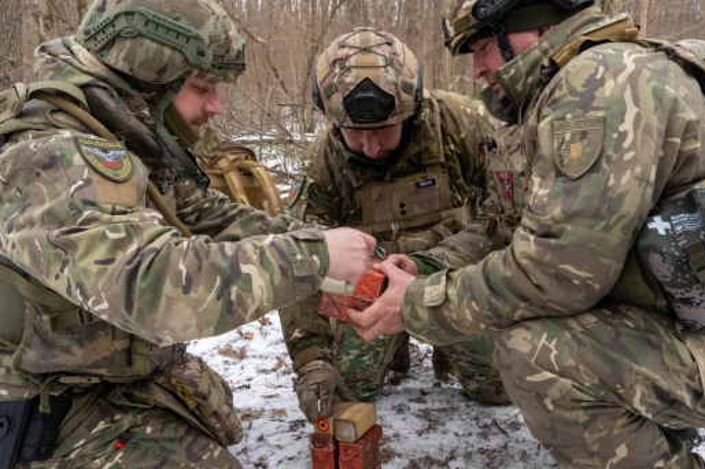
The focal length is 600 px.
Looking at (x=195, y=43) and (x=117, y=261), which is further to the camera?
(x=195, y=43)

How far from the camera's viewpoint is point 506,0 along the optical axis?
2179 mm

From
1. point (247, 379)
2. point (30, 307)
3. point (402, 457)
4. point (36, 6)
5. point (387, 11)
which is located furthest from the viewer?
point (387, 11)

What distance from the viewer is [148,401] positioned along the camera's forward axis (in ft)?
7.97

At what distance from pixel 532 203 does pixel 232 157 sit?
3275mm

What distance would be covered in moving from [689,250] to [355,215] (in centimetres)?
239

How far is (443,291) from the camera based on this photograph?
2.23 m

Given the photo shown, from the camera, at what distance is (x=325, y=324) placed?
3.19m

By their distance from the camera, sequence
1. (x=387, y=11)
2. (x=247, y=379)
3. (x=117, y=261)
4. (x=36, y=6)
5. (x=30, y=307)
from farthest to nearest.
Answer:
1. (x=387, y=11)
2. (x=36, y=6)
3. (x=247, y=379)
4. (x=30, y=307)
5. (x=117, y=261)

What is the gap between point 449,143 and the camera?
3800 millimetres

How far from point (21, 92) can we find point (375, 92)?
1.82m

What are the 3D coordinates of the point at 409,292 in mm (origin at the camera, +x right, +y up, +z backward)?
(224, -227, -2327)

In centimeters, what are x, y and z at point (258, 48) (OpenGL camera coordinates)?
(-149, 297, -969)

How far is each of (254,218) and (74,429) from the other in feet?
3.88

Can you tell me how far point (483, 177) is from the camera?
3859 mm

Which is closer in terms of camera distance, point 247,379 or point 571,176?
point 571,176

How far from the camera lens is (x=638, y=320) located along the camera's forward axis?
1.99 meters

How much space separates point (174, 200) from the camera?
9.29ft

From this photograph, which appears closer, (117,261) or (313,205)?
(117,261)

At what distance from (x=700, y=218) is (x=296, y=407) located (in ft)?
7.46

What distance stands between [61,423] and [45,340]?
0.38m

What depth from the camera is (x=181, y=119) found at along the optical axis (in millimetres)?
2448

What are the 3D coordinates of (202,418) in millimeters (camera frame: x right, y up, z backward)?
(-639, -790, -2619)
